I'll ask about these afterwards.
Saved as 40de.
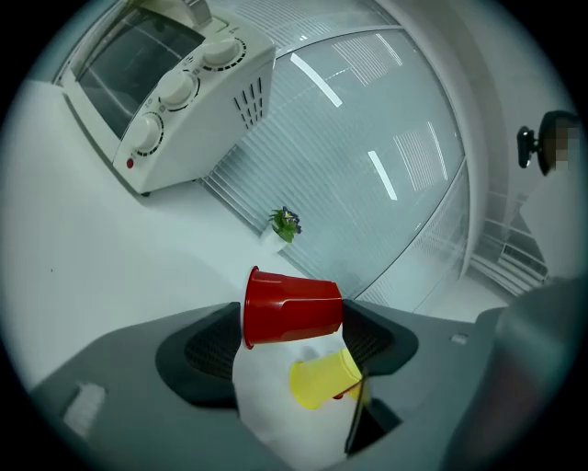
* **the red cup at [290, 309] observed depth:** 7.9 cm
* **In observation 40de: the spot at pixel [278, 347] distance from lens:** 16.5 cm
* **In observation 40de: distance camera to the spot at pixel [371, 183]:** 52.8 cm
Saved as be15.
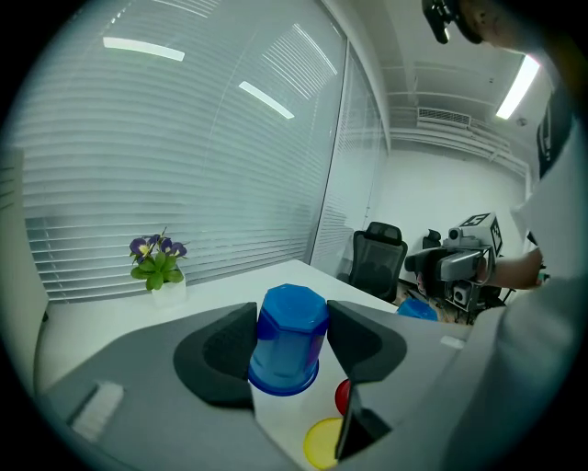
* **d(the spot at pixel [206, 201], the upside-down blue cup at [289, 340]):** 34.5 cm
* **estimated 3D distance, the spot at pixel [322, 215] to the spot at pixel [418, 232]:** 242.7 cm
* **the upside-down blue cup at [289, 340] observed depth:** 7.2 cm
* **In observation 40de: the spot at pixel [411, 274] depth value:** 84.5 cm
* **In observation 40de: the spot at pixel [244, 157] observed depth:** 39.9 cm
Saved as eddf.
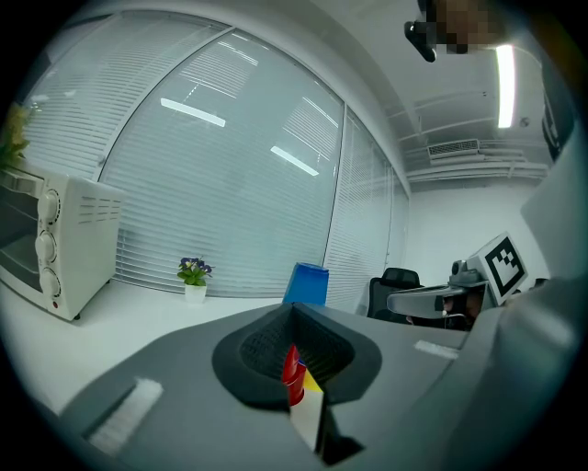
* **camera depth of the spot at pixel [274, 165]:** 60.7 cm
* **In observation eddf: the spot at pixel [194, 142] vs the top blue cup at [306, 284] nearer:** the top blue cup at [306, 284]
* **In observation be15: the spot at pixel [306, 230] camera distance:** 67.0 cm
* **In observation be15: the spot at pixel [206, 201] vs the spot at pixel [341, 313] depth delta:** 22.6 cm
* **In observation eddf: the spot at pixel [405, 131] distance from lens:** 174.5 cm
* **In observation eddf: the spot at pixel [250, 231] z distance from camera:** 56.3 cm
